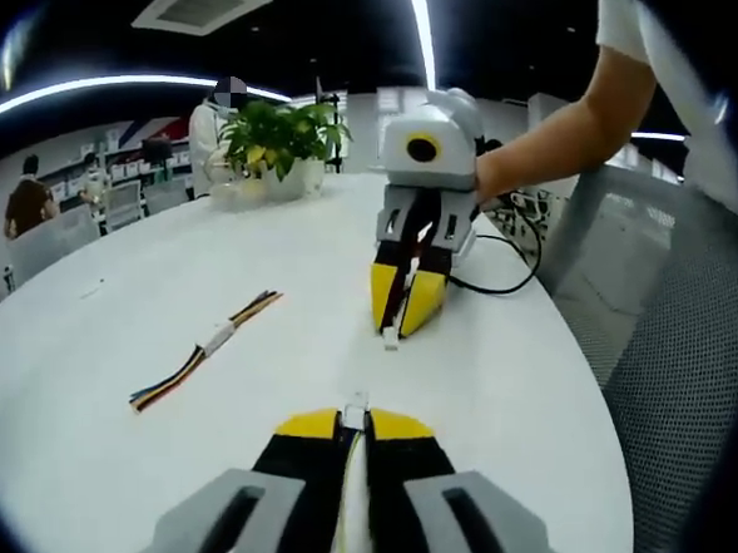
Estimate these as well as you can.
Estimate how far from the lens the point at (363,439) is. Give it in centimeters.
Answer:
around 10.8 cm
Which sits closer to the camera, the point at (511,98) or the point at (503,181), in this frame?
Answer:
the point at (503,181)
Need depth of the point at (198,285) from the camera. Give it in centimeters.
Answer:
around 24.5 cm
So how far away from us is the point at (166,193) in this picture, in centimeters?
Answer:
around 195.4 cm
